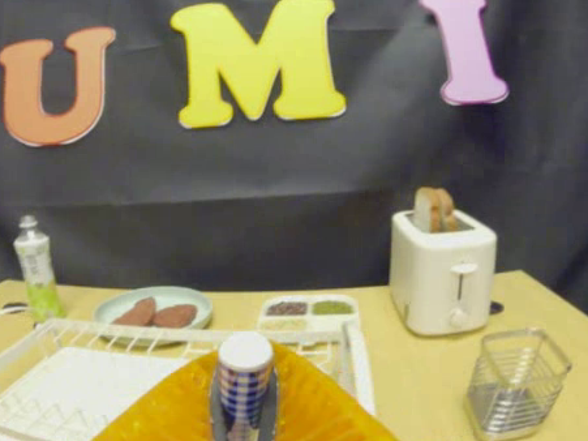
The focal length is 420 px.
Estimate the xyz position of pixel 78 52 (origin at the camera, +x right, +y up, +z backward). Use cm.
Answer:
(-47.3, 42.4, -77.5)

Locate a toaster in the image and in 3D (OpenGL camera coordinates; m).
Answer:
(441, 270), at (0.203, -0.081, -0.550)

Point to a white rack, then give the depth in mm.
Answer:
(12, 377), 404 mm

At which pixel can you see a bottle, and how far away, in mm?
(37, 268), 583 mm

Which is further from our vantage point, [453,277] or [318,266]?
[318,266]

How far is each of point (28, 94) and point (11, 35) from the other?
0.199 metres

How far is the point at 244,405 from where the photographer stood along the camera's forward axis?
0.325 ft

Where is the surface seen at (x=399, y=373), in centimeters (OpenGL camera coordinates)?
(13.5, -21.9, -48.1)

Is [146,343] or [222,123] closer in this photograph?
[146,343]

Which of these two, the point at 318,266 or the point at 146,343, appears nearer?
the point at 146,343

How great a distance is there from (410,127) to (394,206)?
7.59 inches

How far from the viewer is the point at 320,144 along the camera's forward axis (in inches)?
33.00

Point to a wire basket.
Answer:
(516, 382)

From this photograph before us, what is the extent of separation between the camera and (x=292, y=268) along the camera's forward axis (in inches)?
34.76

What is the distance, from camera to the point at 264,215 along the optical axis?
33.81 inches

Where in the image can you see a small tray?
[309, 309]

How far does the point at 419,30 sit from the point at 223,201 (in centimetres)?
60.0

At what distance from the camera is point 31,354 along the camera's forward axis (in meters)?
0.465

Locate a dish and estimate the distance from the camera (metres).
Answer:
[153,308], 0.671 metres

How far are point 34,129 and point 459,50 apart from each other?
981mm

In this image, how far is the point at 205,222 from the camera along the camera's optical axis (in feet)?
2.812

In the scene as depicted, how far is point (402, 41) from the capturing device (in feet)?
2.631

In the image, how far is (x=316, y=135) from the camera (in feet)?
2.739
